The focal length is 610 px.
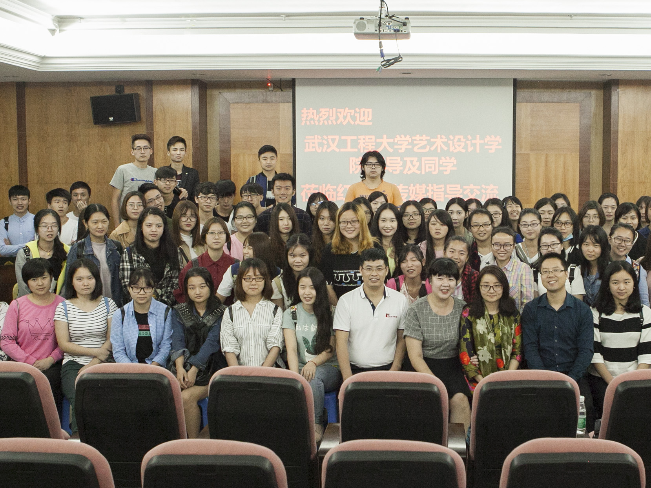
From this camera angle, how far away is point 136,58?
264 inches

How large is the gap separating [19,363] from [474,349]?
2212mm

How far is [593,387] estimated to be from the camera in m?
3.28

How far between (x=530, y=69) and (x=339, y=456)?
5686mm

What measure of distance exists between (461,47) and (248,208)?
3250 mm

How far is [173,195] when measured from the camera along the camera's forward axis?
6196 mm

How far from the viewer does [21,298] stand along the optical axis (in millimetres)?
3962

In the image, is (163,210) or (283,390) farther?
(163,210)

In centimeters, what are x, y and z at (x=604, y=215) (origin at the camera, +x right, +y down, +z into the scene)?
(230, -24, 482)

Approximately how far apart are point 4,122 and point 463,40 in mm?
5523

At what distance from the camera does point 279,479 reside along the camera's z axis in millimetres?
1680

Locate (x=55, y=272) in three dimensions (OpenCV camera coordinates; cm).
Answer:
(-193, 21, 468)

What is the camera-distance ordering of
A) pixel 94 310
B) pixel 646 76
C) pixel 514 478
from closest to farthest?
pixel 514 478, pixel 94 310, pixel 646 76

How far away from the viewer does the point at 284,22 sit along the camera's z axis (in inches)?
253

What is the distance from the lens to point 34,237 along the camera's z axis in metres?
6.32

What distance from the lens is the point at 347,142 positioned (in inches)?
288

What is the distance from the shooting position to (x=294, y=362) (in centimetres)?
358

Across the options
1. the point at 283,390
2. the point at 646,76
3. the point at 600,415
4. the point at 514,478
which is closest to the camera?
the point at 514,478

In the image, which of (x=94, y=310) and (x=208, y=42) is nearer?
(x=94, y=310)

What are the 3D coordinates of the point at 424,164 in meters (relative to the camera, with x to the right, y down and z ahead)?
(1.19, -0.95, 7.23)

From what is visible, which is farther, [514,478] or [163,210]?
[163,210]

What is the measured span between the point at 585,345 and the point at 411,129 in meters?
4.43

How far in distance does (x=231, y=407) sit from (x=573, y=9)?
5297mm
